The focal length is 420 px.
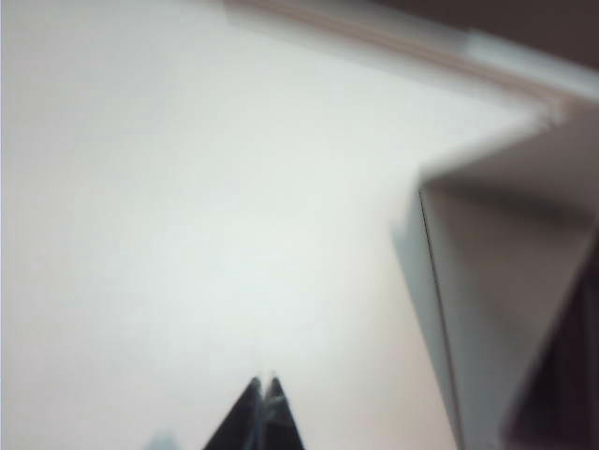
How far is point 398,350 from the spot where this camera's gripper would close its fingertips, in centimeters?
7.3

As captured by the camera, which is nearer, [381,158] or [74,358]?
[74,358]

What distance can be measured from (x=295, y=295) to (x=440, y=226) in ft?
0.44

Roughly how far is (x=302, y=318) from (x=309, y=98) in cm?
23.4

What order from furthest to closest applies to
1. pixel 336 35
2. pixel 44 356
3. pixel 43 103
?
1. pixel 336 35
2. pixel 43 103
3. pixel 44 356

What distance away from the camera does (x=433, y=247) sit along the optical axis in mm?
294

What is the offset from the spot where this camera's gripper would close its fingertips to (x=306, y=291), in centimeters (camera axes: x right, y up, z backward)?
(1.9, 4.8, -2.3)

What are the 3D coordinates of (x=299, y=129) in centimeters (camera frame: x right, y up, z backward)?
(-0.6, 8.1, -35.3)

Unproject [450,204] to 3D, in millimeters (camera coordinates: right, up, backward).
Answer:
(114, 17, -333)

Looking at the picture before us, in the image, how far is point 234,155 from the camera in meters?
0.31

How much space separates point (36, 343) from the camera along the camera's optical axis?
0.19 metres

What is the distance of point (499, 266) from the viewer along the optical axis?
11.68 inches

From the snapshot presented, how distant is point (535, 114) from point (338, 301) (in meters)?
0.39

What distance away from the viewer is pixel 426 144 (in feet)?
1.27

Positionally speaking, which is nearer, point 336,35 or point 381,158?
point 381,158

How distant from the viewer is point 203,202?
267 millimetres

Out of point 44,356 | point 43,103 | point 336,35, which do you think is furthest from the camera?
point 336,35

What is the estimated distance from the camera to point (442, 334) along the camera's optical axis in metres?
0.25

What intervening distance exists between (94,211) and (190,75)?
176 millimetres

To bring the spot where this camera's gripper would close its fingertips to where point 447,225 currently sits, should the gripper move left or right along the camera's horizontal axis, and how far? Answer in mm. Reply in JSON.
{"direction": "right", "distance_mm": 124}

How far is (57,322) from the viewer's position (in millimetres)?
198

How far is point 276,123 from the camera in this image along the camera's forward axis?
35.1 centimetres

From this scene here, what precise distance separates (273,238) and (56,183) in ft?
0.42

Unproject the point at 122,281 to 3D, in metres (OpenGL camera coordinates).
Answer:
(-0.094, -0.028, -0.216)

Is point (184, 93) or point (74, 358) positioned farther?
point (184, 93)

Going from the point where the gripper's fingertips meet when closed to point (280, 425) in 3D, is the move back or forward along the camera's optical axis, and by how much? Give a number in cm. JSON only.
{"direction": "back", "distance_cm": 4.0}

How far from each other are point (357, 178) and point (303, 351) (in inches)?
6.11
